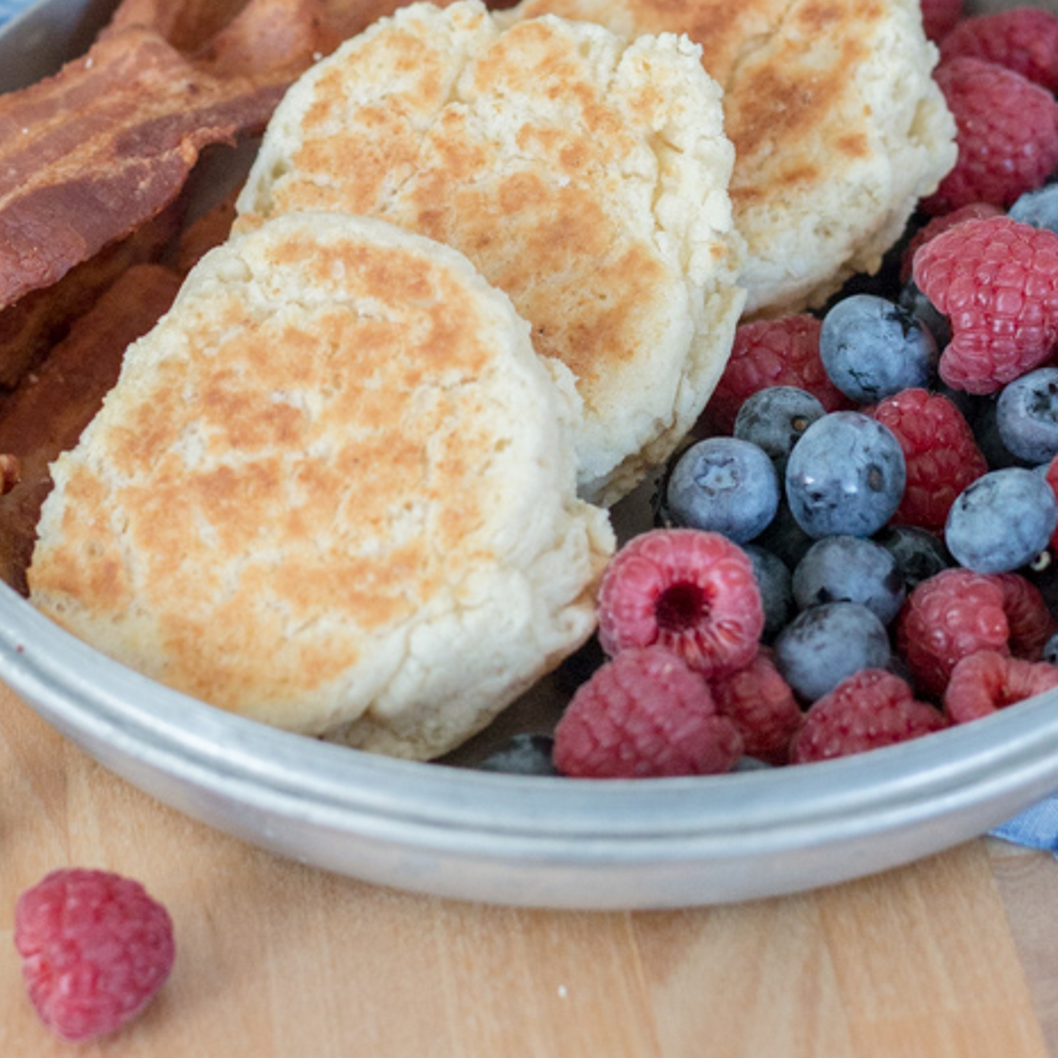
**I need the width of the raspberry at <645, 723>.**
Close to 0.8 inches.

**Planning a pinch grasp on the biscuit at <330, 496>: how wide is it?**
Approximately 2.6 inches.

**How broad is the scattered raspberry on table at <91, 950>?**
Around 0.8 inches, I'd say.

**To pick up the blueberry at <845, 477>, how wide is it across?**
It's about 0.6 inches across.

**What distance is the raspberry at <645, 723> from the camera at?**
Roughly 13.7 inches from the viewpoint.

